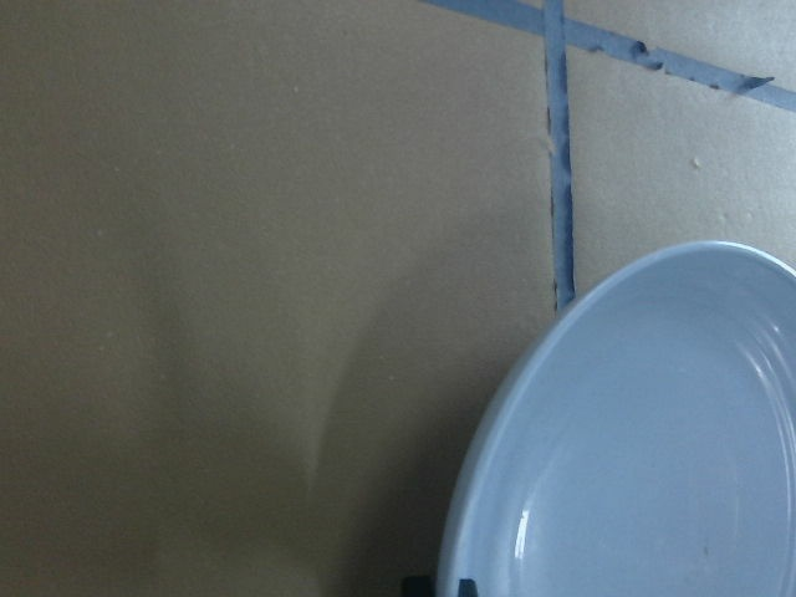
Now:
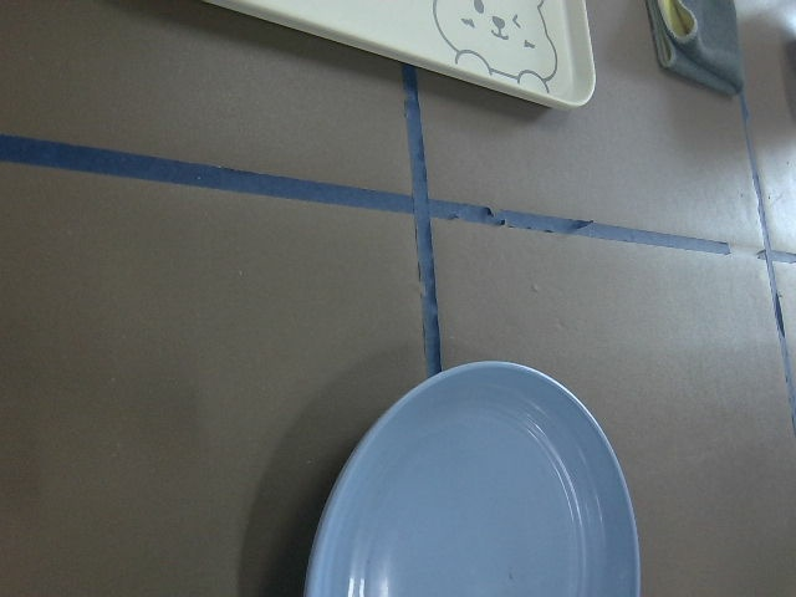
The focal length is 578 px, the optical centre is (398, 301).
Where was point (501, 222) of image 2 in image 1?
[658, 64]
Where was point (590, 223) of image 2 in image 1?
[766, 83]
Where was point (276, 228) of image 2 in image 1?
[351, 28]
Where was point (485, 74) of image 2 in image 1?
out of view
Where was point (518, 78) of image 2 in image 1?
out of view
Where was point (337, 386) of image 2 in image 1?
[433, 273]
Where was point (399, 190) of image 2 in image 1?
[525, 0]
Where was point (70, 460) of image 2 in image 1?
[32, 353]
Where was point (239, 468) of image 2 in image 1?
[293, 380]
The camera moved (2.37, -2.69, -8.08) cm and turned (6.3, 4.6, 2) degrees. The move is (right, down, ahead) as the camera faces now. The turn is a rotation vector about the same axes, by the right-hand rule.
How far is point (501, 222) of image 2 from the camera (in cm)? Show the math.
In image 1: (658, 64)
Lens distortion: small
Corrected for the turn = (658, 64) rotated by (-6.3, -4.6, -2) degrees = (589, 134)
Shift in x = 589 - 501 = 88 px
Pixels from centre = 589 - 398 = 191 px
Depth = (focal length * move right - pixels from centre * move ahead) / shift = (578 * 2.37 - 191 * (-8.08)) / 88 = (1369.86 - (-1543.28)) / 88 = 2913.14 / 88 = 33.1 cm
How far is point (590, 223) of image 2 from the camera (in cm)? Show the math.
In image 1: (766, 83)
Lens distortion: small
Corrected for the turn = (766, 83) rotated by (-6.3, -4.6, -2) degrees = (687, 150)
Shift in x = 687 - 590 = 97 px
Pixels from centre = 687 - 398 = 289 px
Depth = (focal length * move right - pixels from centre * move ahead) / shift = (578 * 2.37 - 289 * (-8.08)) / 97 = (1369.86 - (-2335.12)) / 97 = 3704.98 / 97 = 38.2 cm
